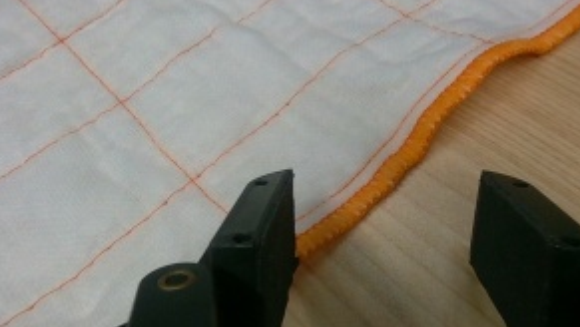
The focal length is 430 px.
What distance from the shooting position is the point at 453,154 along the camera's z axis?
126mm

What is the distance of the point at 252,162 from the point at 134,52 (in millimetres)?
72

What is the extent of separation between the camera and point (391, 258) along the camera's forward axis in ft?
0.369

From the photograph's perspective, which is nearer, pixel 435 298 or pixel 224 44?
pixel 435 298

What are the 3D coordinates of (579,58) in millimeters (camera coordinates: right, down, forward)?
(97, -36, 137)

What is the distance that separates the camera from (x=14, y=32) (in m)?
0.193

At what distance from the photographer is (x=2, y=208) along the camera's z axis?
14.4 centimetres

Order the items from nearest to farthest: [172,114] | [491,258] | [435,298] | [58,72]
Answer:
1. [491,258]
2. [435,298]
3. [172,114]
4. [58,72]

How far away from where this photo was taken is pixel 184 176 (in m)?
0.139

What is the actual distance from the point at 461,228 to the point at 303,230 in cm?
4.3

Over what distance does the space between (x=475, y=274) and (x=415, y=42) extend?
85 millimetres

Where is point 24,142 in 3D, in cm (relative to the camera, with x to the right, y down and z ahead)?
(-8.9, -0.7, 15.8)

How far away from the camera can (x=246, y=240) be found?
2.84 inches

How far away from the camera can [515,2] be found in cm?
15.3

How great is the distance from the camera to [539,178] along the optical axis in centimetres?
11.6

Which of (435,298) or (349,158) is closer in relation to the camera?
(435,298)

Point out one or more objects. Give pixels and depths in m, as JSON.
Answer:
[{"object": "orange hem", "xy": [459, 88], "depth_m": 0.127}]

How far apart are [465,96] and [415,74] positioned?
1.8 centimetres
